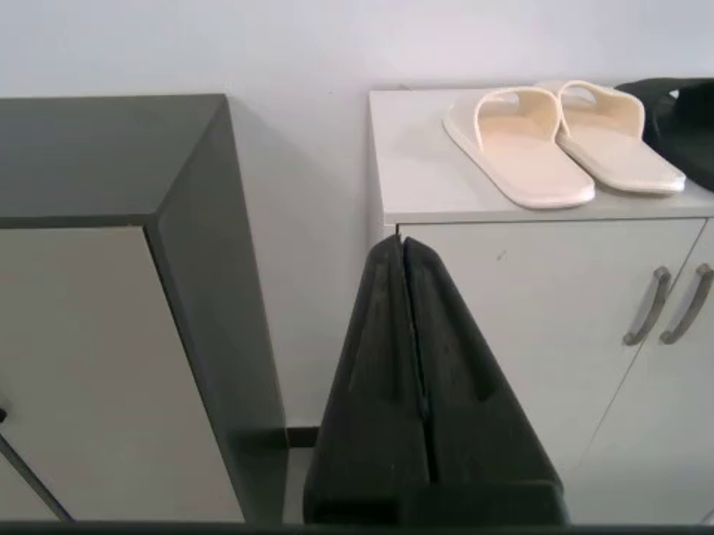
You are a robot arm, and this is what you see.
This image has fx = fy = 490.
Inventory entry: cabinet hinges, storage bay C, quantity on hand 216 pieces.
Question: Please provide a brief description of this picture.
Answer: A closed dark gripper points towards a pale wall, with a grey cabinet on the left and a white cabinet on the right that has cream slippers resting on top.

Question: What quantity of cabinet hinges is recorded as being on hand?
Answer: 216 pieces

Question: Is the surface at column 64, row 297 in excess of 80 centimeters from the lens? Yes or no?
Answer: no

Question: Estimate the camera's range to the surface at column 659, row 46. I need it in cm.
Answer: 66.3 centimeters

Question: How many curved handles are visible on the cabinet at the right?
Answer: Two handles

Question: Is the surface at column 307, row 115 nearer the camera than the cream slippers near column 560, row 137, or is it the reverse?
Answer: the cream slippers near column 560, row 137

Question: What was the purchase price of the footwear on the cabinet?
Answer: The purchase price cannot be determined from the photograph.

